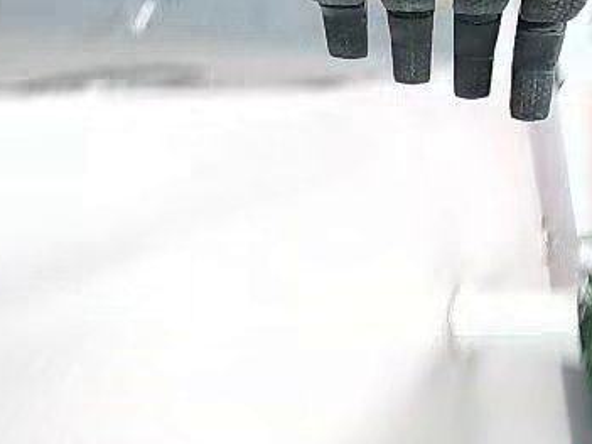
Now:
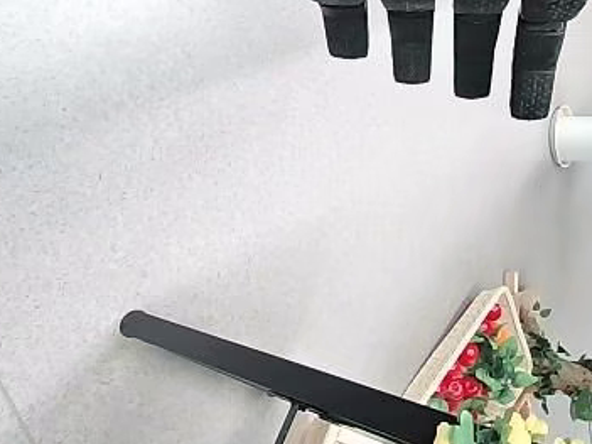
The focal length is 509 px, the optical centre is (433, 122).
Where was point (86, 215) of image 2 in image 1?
out of view
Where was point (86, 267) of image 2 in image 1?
out of view
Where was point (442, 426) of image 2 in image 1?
out of view
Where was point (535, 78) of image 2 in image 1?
on the gripper
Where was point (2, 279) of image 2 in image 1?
out of view
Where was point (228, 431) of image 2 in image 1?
out of view
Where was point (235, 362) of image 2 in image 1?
out of view
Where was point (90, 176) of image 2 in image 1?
out of view
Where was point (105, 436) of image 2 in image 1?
out of view
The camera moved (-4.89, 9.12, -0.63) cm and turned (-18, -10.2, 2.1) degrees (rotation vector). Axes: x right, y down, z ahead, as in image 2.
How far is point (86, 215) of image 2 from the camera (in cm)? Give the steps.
In image 1: out of view, so can't triangulate
Estimated depth: about 59.6 cm
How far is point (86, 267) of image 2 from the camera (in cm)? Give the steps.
In image 1: out of view, so can't triangulate
Estimated depth: about 59.2 cm
